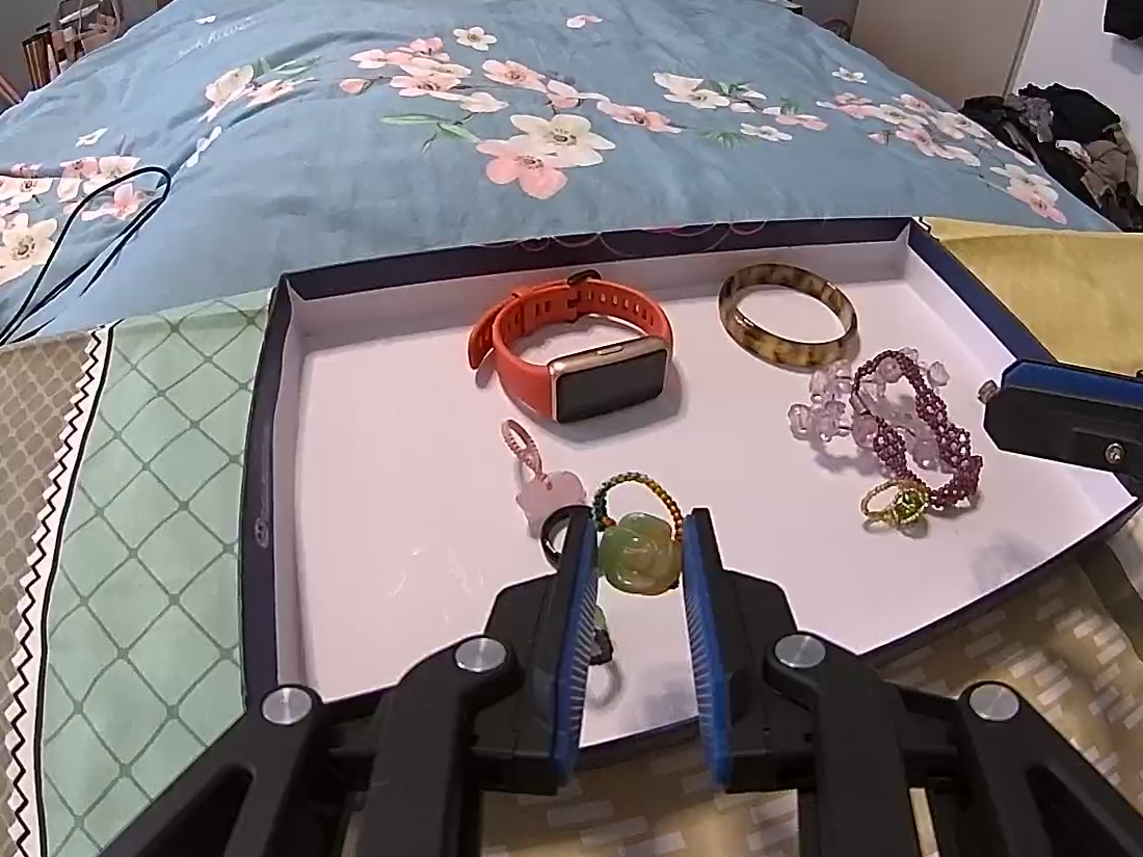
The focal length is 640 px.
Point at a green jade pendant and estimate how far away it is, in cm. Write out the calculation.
Position in the image: (637, 550)
Edge pixels: (639, 513), (639, 594)
Apparent size = 594 - 513 = 81 px
Physical size ~ 1.7 cm
Distance = focal length * physical size / apparent size = 640 * 1.7 / 81 = 13.4 cm
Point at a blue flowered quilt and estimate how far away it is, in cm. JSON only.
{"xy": [382, 67], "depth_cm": 57.7}
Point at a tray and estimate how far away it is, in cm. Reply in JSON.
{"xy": [382, 535], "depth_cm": 17.7}
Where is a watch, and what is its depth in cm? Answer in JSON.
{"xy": [614, 376], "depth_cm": 21.3}
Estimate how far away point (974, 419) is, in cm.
24.3
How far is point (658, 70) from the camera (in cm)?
83.7
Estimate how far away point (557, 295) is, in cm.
24.7
